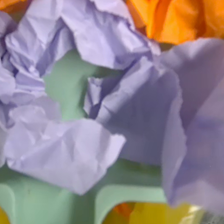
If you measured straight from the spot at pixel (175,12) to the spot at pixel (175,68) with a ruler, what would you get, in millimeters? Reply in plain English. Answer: About 19 millimetres apart.
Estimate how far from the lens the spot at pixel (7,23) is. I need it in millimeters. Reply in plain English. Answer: Somewhere near 94 millimetres.
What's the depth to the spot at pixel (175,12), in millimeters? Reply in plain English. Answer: Maybe 105 millimetres.
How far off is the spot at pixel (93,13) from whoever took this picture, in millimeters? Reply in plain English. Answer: Looks like 99 millimetres.
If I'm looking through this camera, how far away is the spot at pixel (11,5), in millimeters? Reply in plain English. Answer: Depth: 94 millimetres.
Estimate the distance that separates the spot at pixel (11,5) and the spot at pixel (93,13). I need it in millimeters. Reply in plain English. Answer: Estimated: 29 millimetres.
